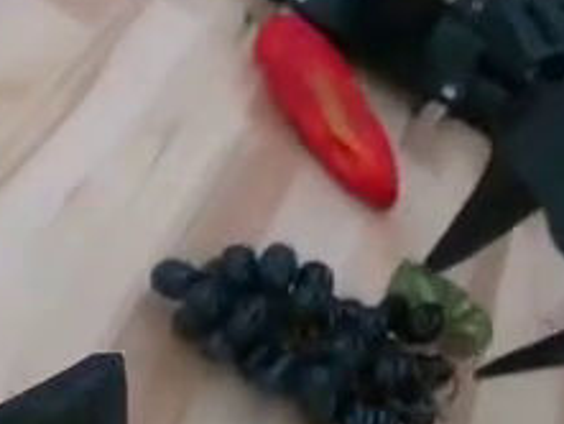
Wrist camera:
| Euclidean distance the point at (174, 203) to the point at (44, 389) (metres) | 0.308 |
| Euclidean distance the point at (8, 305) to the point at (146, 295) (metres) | 0.058 |
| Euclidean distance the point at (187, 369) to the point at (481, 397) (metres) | 0.155 |
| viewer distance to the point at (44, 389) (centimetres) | 9.4 |
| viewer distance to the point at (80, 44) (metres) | 0.432 |
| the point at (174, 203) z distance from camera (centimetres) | 40.0 |
